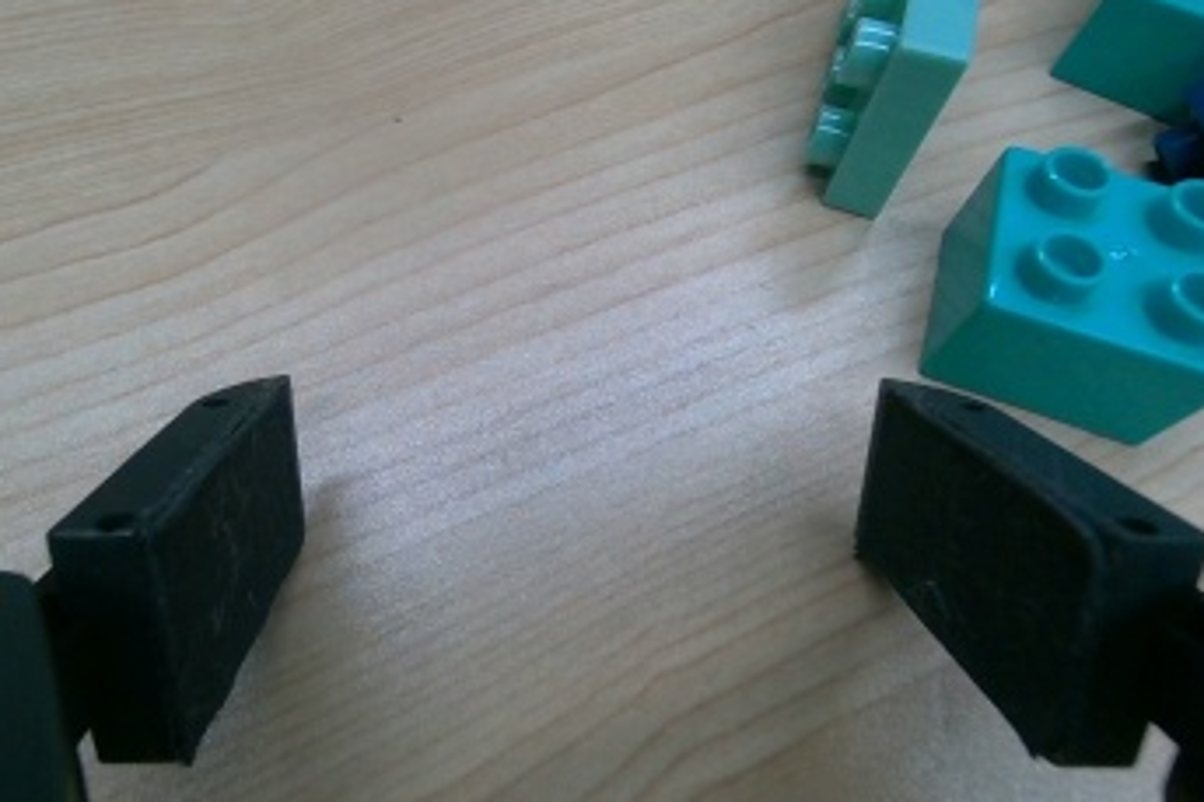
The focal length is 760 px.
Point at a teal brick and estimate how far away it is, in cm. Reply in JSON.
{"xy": [1097, 306], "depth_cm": 9.9}
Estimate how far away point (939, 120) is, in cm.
14.2
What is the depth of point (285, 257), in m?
0.13
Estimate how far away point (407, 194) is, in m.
0.13
